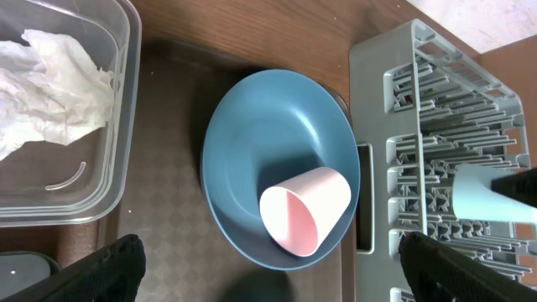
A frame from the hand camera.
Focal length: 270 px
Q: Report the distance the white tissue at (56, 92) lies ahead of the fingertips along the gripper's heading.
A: Roughly 9.0cm.
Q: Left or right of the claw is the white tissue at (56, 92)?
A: Left.
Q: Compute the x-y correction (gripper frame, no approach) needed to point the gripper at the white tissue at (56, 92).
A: 12.8cm left, 3.2cm up.
